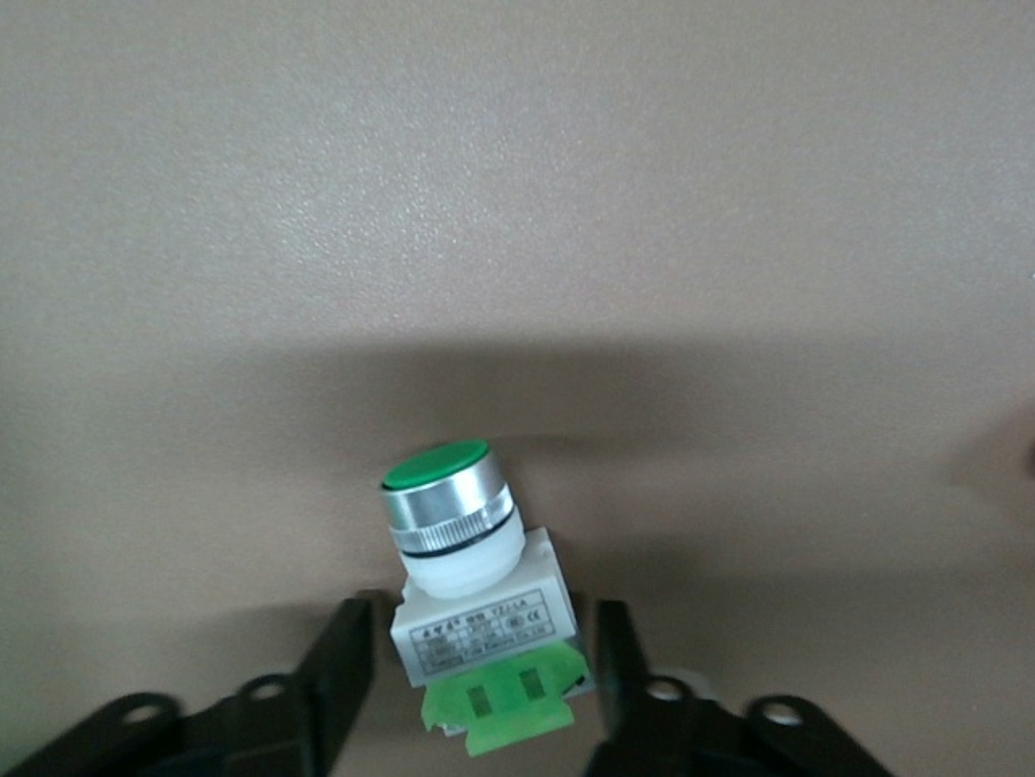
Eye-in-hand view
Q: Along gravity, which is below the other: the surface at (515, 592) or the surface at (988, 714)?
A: The surface at (988, 714) is lower.
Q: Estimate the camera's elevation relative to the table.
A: The camera is at 149 mm.
